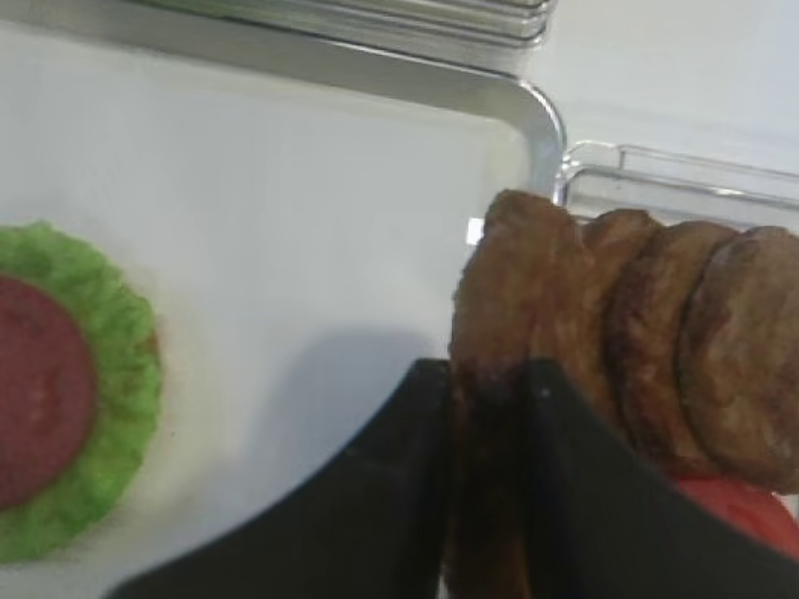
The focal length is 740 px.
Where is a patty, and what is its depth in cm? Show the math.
Position in the image: (769, 361)
Endpoints: (743, 477), (796, 237)
Apparent size = √((796 − 743)² + (477 − 237)²) = 246 px
True size ≈ 8.3 cm
Distance = focal length × true size ÷ apparent size = 740 × 8.3 ÷ 246 = 25.0 cm
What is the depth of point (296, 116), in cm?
30.1
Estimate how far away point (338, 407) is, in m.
0.284
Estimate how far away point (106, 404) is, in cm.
25.9
